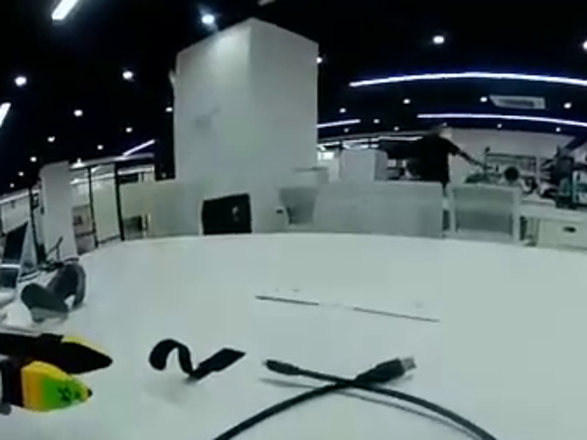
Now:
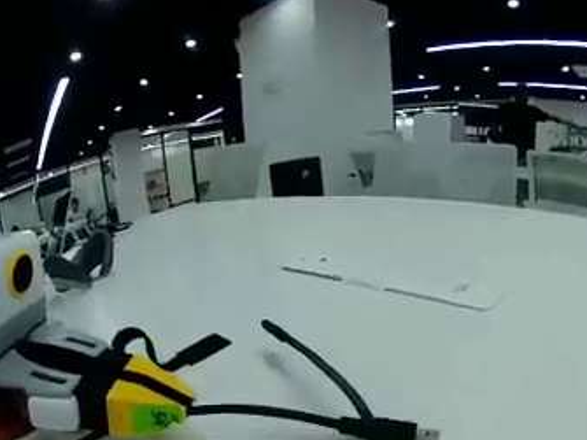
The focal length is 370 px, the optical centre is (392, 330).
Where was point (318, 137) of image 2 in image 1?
[247, 173]
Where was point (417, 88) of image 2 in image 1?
[340, 122]
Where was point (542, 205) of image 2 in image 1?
[462, 234]
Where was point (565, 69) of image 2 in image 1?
[483, 99]
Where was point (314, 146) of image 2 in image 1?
[243, 182]
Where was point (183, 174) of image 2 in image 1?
[108, 210]
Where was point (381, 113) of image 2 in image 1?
[307, 148]
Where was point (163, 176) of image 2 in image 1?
[89, 212]
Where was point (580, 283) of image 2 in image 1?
[506, 296]
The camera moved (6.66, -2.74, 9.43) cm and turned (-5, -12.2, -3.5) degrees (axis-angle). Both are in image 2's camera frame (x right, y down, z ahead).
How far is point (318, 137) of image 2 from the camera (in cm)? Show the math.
Match in image 1: (247, 173)
Lens distortion: too large to triangulate
Depth by eye ≈ 257.8 cm
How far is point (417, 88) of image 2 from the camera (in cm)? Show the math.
Match in image 1: (340, 122)
Lens distortion: too large to triangulate
Depth by eye ≈ 547.9 cm
